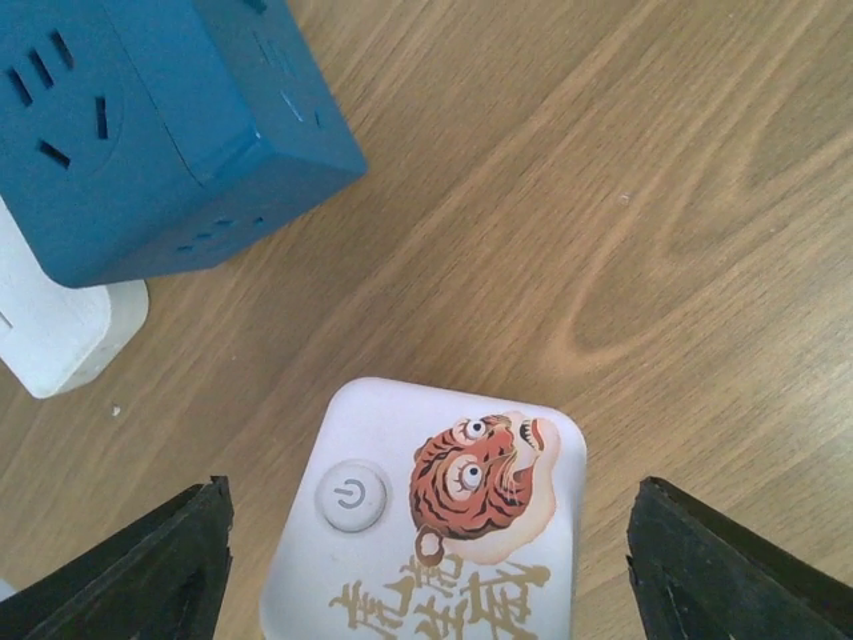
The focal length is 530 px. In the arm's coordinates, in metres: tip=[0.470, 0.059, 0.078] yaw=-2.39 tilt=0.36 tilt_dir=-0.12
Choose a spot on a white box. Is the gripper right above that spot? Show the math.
White box: at (424, 534)
Spot straight below the gripper: (435, 499)
Error right in the picture ≈ -0.001 m
Error up in the picture ≈ -0.006 m
Picture right, in the arm's axes = (cos(yaw), sin(yaw)) = (cos(-2.39), sin(-2.39)) = (-0.731, -0.683)
Picture up, in the arm's axes = (-sin(yaw), cos(yaw)) = (0.683, -0.731)
Move = error right × picture right + error up × picture up = -0.001 × (-0.731, -0.683) + (-0.006) × (0.683, -0.731) = (-0.003, 0.005) m
New position = tip + move = (0.470, 0.059) + (-0.003, 0.005) = (0.467, 0.064) m
Length of the move = √((-0.003)² + 0.005²) = 0.006 m
Lined up (within 0.02 m)? 0.006 < 0.02, so yes
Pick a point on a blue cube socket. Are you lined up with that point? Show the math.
Blue cube socket: at (160, 120)
Spot straight below the gripper: (435, 499)
Error right in the picture ≈ -0.049 m
Error up in the picture ≈ 0.072 m
Picture right, in the arm's axes = (cos(yaw), sin(yaw)) = (cos(-2.39), sin(-2.39)) = (-0.731, -0.683)
Picture up, in the arm's axes = (-sin(yaw), cos(yaw)) = (0.683, -0.731)
Move = error right × picture right + error up × picture up = -0.049 × (-0.731, -0.683) + 0.072 × (0.683, -0.731) = (0.085, -0.019) m
New position = tip + move = (0.470, 0.059) + (0.085, -0.019) = (0.555, 0.040) m
Length of the move = √(0.085² + (-0.019)²) = 0.087 m
Lined up (within 0.02 m)? 0.087 ≥ 0.02, so no
